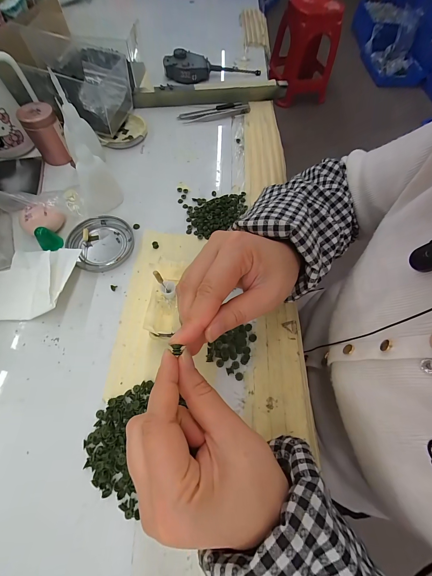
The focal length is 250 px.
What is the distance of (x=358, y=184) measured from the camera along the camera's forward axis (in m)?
0.29

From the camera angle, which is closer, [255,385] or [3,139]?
[255,385]

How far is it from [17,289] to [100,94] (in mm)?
316

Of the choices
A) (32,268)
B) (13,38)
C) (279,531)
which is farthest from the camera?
(13,38)

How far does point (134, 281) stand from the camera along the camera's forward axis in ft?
0.95

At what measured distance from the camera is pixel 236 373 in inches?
9.78

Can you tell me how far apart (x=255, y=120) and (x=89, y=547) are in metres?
0.57

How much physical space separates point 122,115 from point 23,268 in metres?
0.30

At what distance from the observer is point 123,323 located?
0.883 ft

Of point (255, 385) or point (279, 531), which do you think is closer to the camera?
point (279, 531)

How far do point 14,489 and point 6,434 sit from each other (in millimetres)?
44

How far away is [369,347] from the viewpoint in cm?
21.6

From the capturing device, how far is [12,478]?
208 mm

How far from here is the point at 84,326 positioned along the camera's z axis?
26.7 cm

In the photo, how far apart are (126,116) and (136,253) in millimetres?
269

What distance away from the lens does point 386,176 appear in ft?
0.84

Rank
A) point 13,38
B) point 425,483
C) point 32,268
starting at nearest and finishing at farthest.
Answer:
point 425,483, point 32,268, point 13,38

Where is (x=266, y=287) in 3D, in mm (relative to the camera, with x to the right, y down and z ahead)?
(38, -1, 183)

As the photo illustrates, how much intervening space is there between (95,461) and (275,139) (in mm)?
498

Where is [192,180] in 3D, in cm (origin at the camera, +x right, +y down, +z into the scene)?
(-3.6, -16.3, 37.0)

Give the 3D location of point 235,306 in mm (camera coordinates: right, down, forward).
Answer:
(14, 13, 174)

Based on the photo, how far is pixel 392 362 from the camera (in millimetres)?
200

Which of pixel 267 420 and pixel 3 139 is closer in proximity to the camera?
pixel 267 420
